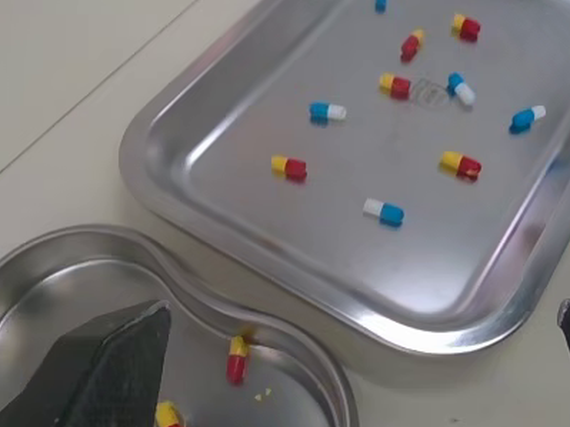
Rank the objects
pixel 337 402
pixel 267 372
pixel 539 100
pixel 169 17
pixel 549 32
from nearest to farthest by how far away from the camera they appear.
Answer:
pixel 337 402 → pixel 267 372 → pixel 539 100 → pixel 549 32 → pixel 169 17

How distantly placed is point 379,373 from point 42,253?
0.158 meters

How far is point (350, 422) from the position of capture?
0.197 metres

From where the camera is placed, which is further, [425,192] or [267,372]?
[425,192]

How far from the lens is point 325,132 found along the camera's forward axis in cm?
31.1

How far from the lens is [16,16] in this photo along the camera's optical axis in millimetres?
394

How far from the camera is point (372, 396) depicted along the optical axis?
0.736 ft

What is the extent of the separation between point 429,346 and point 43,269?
175mm

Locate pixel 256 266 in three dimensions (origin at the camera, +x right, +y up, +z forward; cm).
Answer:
(-1.2, -2.3, 23.8)

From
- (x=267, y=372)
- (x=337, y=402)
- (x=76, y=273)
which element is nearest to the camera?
(x=337, y=402)

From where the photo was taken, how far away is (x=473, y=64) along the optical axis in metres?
0.334

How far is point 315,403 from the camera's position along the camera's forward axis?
22.3 centimetres

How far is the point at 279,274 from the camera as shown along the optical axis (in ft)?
0.770

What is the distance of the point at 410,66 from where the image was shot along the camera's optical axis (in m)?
0.337

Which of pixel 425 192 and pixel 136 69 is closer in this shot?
pixel 425 192

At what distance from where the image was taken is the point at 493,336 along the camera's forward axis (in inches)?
8.29

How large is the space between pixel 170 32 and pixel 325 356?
24.8 centimetres

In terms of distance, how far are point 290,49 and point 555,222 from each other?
188mm

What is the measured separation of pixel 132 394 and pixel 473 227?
21.9 cm

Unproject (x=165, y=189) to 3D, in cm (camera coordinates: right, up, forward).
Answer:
(-5.7, 1.1, 27.5)

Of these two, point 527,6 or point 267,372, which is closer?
point 267,372

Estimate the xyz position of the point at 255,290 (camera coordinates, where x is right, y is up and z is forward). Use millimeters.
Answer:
(-13, -36, 258)

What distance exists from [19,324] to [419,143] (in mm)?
214
